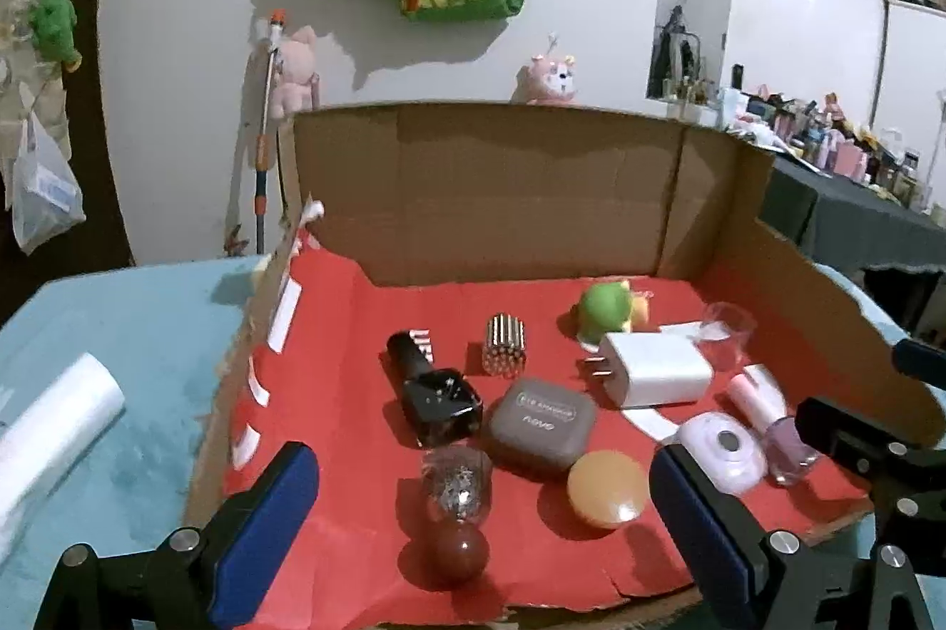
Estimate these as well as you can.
Is the grey case at (538, 426) too wide for fingers limited to a 1.9 centimetres opening?

Yes

Where is the toy relative to the grey case at (538, 426) in the image, left or right?

Left

Regarding the picture, is the grey case at (538, 426) down or up from the toy?

Down

In camera depth, does carrying the grey case at (538, 426) to the toy take it farther from the lens or closer to the lens?

Farther

